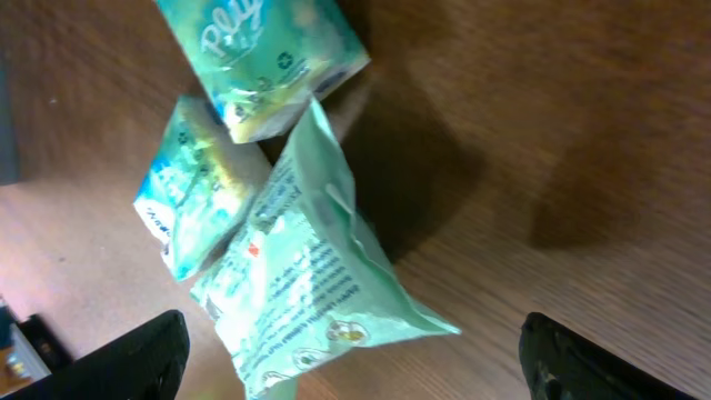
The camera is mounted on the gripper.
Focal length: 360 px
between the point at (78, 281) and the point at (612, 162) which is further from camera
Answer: the point at (78, 281)
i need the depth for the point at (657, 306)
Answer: 10.2 cm
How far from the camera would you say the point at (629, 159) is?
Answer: 9.7 cm
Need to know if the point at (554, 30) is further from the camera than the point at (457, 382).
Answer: no
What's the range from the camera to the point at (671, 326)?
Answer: 10.1 cm
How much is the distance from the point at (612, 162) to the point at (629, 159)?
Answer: 0.4 cm
